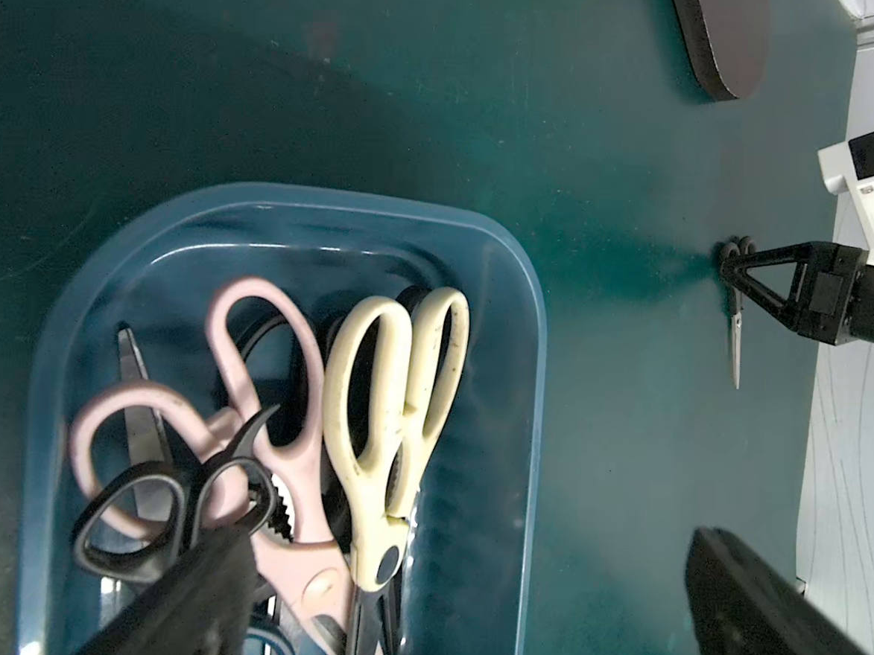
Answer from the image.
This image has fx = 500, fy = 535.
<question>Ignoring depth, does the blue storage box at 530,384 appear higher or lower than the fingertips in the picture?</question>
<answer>Higher.</answer>
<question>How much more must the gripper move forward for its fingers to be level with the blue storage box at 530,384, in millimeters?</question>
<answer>104 millimeters.</answer>
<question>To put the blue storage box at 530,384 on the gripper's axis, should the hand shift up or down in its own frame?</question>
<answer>Down.</answer>
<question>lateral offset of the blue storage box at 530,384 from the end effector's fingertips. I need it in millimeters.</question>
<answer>Right 23 millimeters.</answer>
